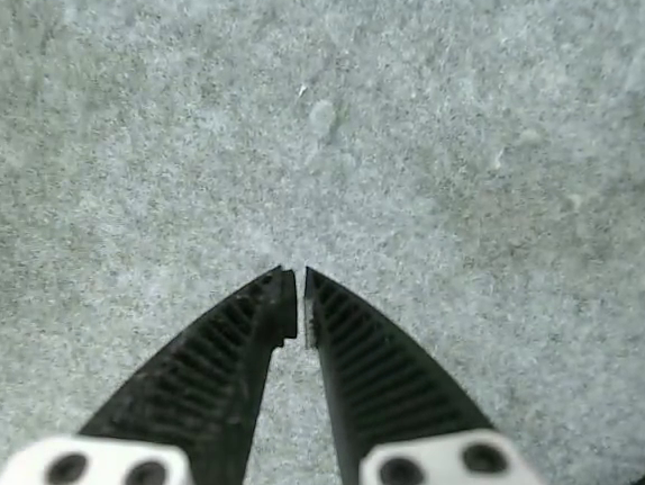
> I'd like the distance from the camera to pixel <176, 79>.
6.8 in.
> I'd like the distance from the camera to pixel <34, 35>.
6.7 in.
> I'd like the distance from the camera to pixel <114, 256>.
7.5 in.
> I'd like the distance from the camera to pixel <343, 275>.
7.5 in.
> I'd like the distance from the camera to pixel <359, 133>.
6.9 in.
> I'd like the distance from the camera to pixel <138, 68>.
6.8 in.
